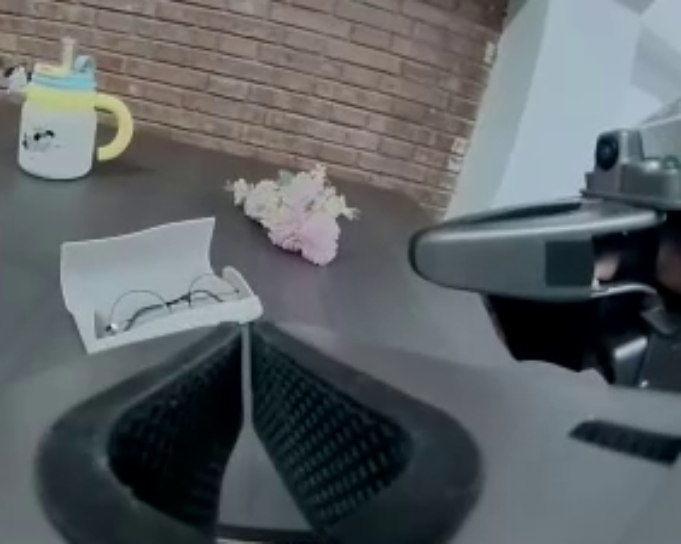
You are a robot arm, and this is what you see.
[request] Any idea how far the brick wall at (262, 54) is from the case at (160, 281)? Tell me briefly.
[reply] Approximately 78.0 cm.
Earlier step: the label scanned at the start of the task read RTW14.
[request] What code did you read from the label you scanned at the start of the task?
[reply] RTW14
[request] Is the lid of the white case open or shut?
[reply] Open
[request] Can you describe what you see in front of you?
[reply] A dark table holds a white case with thin-framed glasses in it, a small bunch of pink and pale flowers, and a white cup with a yellow handle. A brick wall runs along the back. Dark gripper fingers are in the foreground, with another gripper-like device on the right.
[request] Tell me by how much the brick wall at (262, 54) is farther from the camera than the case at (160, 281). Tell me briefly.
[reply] 50.8 cm, approximately.
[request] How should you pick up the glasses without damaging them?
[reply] Gently, by the frame, avoiding the lenses
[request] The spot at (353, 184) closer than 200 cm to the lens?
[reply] Yes.
